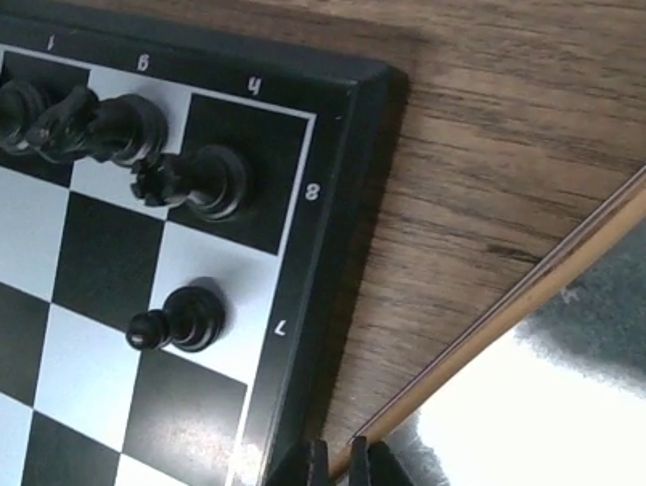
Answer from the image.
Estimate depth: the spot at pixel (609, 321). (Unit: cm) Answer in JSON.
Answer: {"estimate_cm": 13.0}
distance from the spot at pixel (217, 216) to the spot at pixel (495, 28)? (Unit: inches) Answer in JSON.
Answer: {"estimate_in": 2.9}
